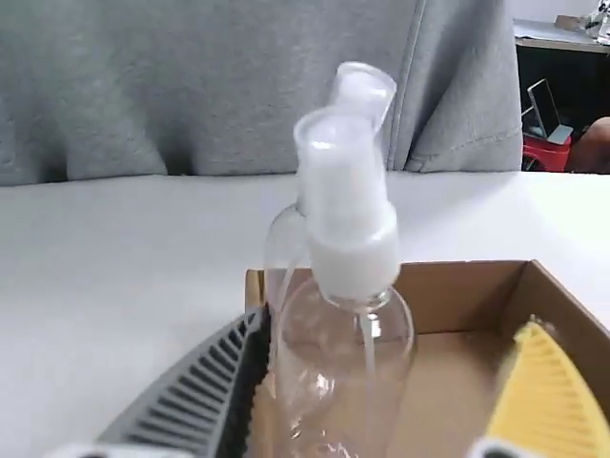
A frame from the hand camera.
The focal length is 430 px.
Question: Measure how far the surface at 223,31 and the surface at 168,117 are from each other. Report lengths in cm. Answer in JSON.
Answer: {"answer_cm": 8.3}

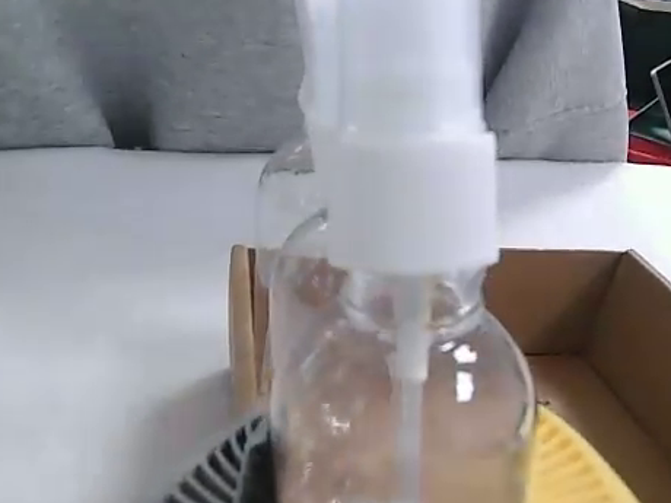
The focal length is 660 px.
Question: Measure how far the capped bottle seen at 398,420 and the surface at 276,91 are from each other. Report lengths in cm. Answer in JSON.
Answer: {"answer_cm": 31.4}

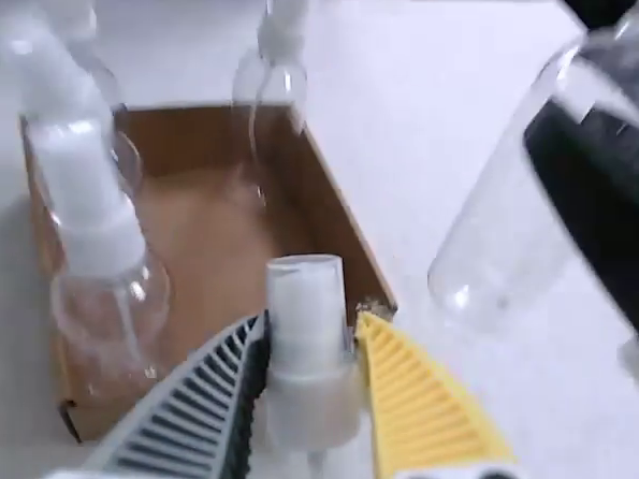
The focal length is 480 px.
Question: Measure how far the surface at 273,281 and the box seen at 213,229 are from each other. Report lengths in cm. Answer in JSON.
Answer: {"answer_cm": 19.8}

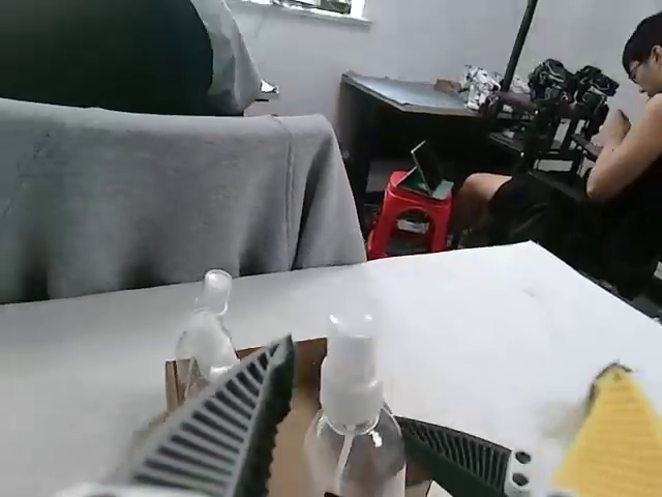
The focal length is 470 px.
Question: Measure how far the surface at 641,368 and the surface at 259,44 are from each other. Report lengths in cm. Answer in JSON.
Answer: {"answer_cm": 202.2}

